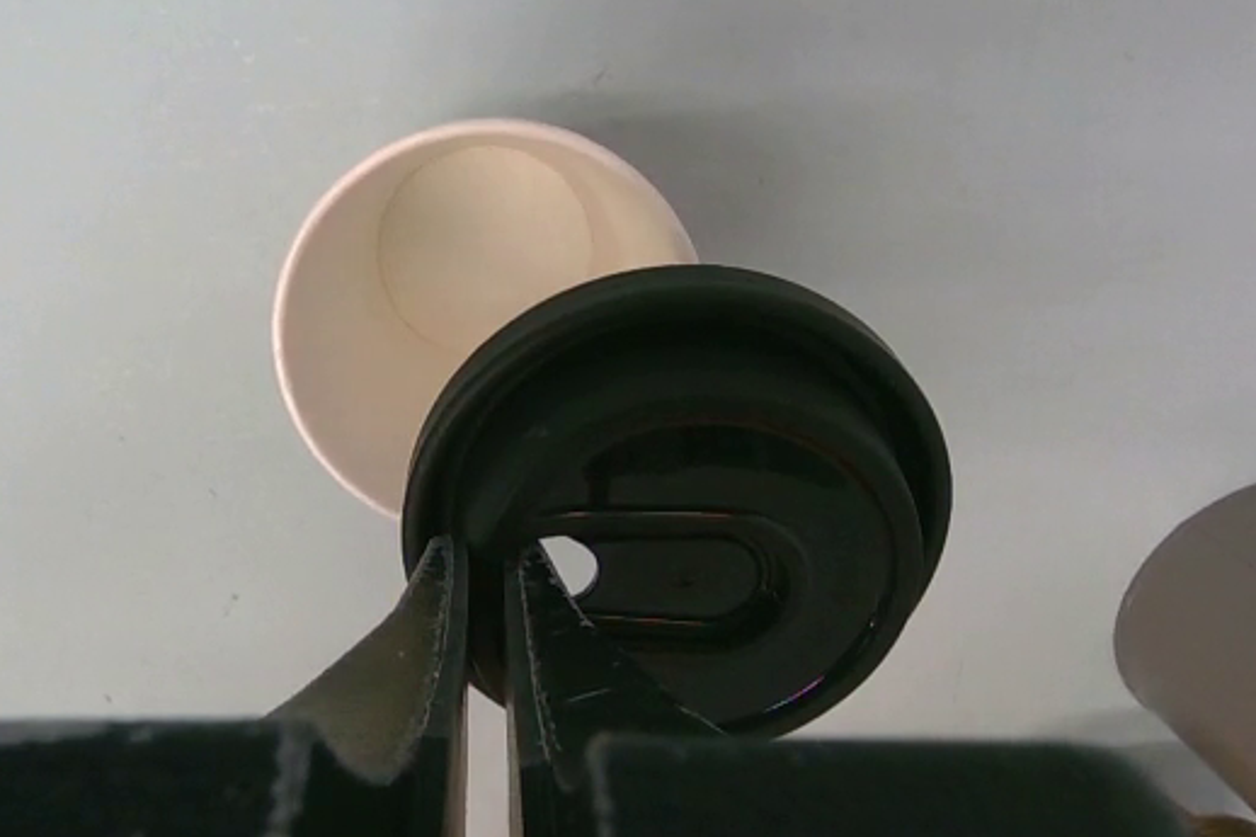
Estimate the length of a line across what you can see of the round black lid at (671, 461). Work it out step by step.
Real size ≈ 7.9 cm
Opposite edges: (468, 361), (924, 587)
Apparent size = √((924 − 468)² + (587 − 361)²) = 509 px
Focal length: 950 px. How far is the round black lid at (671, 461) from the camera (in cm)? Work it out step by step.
Distance from the camera = focal length × real size / apparent size = 950 × 7.9 / 509 = 14.7 cm
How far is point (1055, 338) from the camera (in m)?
0.29
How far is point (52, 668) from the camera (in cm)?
32.8
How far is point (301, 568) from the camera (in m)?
0.32
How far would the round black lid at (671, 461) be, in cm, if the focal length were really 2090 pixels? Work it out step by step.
Distance from the camera = focal length × real size / apparent size = 2090 × 7.9 / 509 = 32.4 cm
